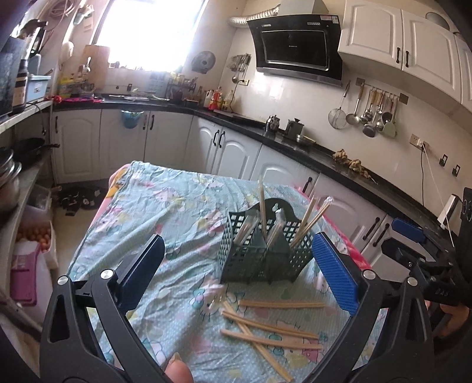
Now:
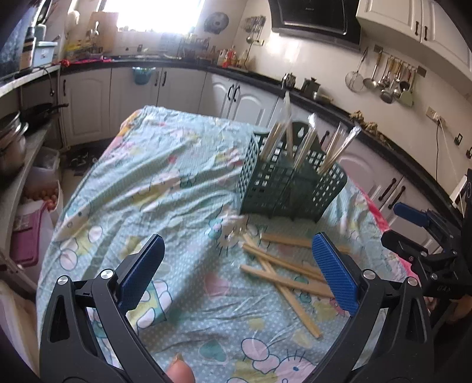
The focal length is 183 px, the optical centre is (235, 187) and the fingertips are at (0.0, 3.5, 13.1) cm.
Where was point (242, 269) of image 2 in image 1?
[222, 332]
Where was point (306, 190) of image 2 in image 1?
[280, 260]
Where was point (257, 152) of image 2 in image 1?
[232, 237]
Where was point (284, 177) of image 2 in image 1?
[257, 255]
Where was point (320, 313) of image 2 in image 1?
[292, 362]
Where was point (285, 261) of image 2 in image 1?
[260, 323]
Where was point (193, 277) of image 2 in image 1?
[181, 340]
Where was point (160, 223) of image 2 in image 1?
[151, 293]
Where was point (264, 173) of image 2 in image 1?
[239, 253]
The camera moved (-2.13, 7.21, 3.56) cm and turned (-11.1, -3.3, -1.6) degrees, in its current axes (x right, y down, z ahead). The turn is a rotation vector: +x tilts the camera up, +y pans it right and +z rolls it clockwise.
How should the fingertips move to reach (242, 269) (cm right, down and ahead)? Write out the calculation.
In image 1: (222, 332)
Lens distortion: too large to triangulate
Depth by eye ≈ 21.7 cm
Right of the camera ≈ 0.8 cm
Down from the camera ≈ 10.4 cm
Offset = (right, down, depth) − fingertips = (0.8, 10.4, 21.7) − (0.0, 3.5, 13.1) = (0.8, 6.9, 8.6) cm
If I closed now, would that point be between the fingertips? no
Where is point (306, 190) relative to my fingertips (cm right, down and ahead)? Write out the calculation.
In image 1: (280, 260)
Lens distortion: too large to triangulate
Depth by eye ≈ 28.9 cm
Right of the camera ≈ 11.9 cm
Down from the camera ≈ 0.4 cm
Offset = (right, down, depth) − fingertips = (11.9, 0.4, 28.9) − (0.0, 3.5, 13.1) = (11.9, -3.1, 15.8) cm
If I closed now, would that point be between the fingertips? no
